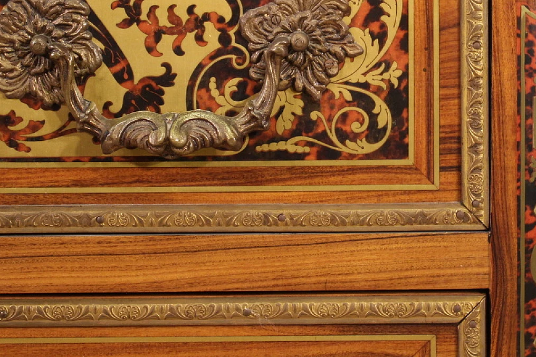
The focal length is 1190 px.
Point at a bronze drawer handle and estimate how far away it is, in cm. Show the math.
Location: (71, 53)
Edge pixels: (1, 69), (360, 53)
Size in the image = sqrt((360 - 1)**2 + (69 - 53)**2) = 359 px
Actual size ~ 16.2 cm
Distance = focal length * actual size / size in the image = 1190 * 16.2 / 359 = 53.7 cm
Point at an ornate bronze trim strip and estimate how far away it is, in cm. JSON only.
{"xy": [476, 39], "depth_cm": 53.8}
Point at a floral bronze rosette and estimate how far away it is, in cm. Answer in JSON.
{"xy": [37, 44], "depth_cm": 52.9}
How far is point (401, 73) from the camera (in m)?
0.540
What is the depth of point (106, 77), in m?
0.542
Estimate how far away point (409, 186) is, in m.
0.543
